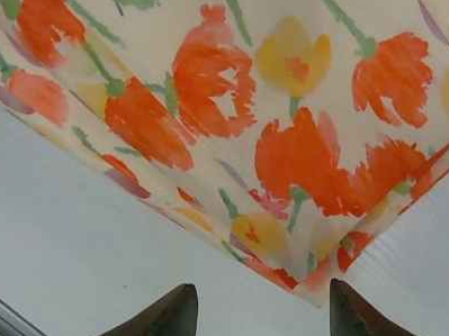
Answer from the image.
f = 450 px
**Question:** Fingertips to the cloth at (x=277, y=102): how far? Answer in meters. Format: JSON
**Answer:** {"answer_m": 0.073}

